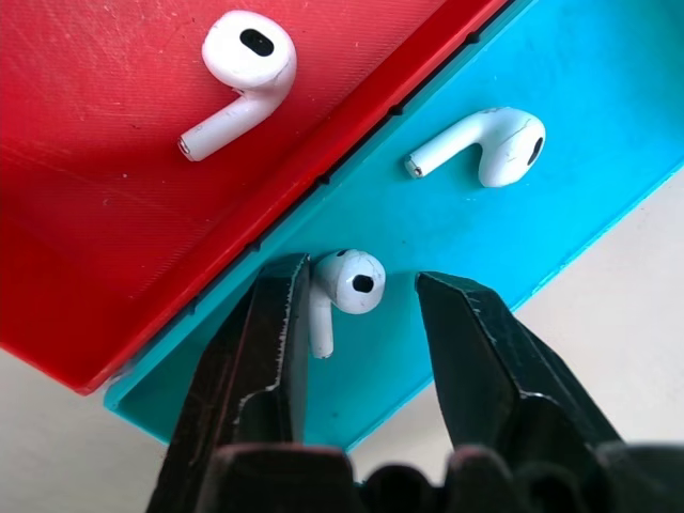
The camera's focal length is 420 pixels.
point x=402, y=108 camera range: 7 cm.
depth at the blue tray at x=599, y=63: 10 cm.
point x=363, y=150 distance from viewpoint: 7 cm.
